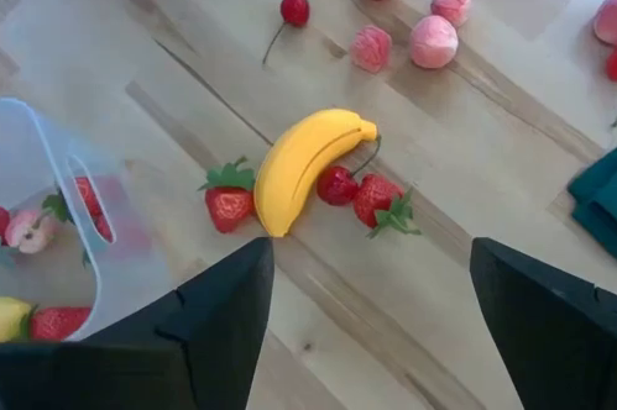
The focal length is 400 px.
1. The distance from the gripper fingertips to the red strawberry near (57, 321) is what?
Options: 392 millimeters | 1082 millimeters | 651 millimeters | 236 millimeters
236 millimeters
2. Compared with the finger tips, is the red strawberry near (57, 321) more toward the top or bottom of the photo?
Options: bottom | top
bottom
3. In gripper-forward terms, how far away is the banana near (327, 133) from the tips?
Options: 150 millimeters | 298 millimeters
150 millimeters
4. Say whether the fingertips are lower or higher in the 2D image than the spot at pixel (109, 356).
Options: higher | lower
higher
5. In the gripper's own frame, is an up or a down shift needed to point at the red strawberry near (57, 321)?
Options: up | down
down
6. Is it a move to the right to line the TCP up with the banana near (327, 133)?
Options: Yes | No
No
